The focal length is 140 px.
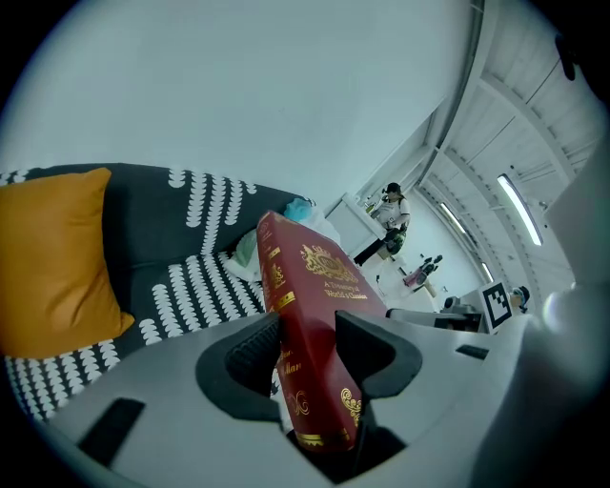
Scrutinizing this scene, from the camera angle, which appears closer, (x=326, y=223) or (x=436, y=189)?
(x=326, y=223)

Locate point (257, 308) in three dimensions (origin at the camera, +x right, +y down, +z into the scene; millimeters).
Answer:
(-172, 231, 473)

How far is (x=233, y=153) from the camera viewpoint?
0.373 metres

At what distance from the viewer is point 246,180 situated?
48.1 cm

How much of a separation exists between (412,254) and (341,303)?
18.034 ft

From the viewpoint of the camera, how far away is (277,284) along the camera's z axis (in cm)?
11.2

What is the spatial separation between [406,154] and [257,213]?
259.1 centimetres

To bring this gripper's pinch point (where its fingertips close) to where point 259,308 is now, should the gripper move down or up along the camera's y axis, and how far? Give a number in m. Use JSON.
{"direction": "down", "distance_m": 0.179}

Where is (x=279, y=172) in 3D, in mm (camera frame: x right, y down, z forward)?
(-109, -299, 555)

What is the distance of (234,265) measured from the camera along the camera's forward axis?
19.79 inches

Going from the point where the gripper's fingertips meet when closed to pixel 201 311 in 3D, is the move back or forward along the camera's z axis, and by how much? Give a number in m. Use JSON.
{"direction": "forward", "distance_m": 0.236}

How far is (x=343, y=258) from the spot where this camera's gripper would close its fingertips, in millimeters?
90

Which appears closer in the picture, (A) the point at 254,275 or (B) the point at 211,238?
(B) the point at 211,238

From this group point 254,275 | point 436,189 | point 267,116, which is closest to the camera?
point 267,116

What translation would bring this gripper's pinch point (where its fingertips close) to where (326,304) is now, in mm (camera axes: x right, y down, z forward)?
(9, -3, 3)

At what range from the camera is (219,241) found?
0.492 metres

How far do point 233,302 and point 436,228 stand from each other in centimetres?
568.7

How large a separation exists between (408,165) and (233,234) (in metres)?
3.011

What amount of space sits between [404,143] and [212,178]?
7.308ft

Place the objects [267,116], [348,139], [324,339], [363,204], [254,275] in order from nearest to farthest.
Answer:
[324,339] → [267,116] → [254,275] → [348,139] → [363,204]

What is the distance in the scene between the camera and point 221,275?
0.469 metres

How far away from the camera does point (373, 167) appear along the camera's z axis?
42.49 inches

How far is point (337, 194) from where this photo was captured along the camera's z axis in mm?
1089

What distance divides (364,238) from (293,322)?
1.153 metres

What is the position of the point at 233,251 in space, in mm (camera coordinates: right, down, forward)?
(-310, 32, 580)

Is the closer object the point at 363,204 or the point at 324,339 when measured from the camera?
the point at 324,339

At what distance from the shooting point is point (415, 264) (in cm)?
424.4
